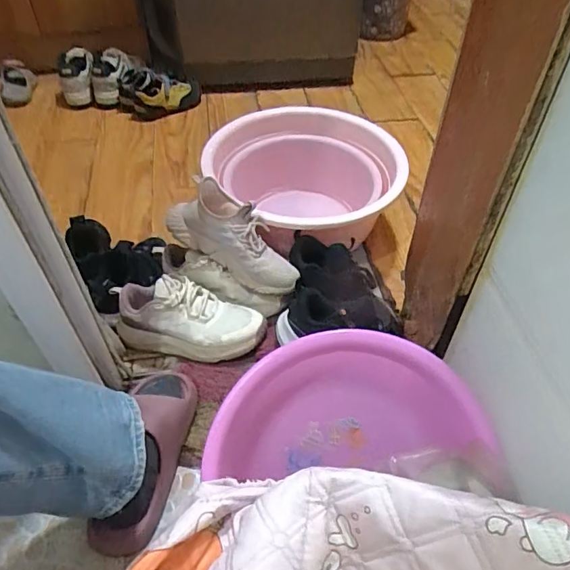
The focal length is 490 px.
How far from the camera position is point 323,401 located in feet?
2.20

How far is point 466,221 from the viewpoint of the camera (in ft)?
1.85

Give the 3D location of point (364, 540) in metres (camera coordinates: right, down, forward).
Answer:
(0.074, 0.240, 0.444)

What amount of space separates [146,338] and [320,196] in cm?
52.8

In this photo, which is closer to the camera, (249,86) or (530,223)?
(530,223)

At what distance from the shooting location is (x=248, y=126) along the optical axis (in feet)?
3.44

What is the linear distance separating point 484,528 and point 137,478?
384 mm

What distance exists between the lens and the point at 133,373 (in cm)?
81.6

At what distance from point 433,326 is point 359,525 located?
0.31 meters

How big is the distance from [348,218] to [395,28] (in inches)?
46.80

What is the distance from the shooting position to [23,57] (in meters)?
1.46

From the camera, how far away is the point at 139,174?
124.4 centimetres

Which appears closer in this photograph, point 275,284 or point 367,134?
point 275,284

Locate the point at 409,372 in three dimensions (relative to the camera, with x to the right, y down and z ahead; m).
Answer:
(0.170, 0.120, 0.662)

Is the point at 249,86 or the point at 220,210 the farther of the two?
the point at 249,86

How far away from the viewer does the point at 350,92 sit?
1.49 meters

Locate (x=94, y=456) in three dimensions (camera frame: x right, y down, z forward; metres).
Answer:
(-0.205, 0.185, 0.521)

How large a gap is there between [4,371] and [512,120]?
0.52 metres

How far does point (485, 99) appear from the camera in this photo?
0.51 m

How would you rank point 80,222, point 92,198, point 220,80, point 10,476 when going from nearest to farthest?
point 10,476, point 80,222, point 92,198, point 220,80

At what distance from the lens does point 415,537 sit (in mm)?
415

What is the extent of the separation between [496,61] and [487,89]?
0.03 m

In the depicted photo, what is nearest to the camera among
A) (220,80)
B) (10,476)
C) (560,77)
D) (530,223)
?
(560,77)
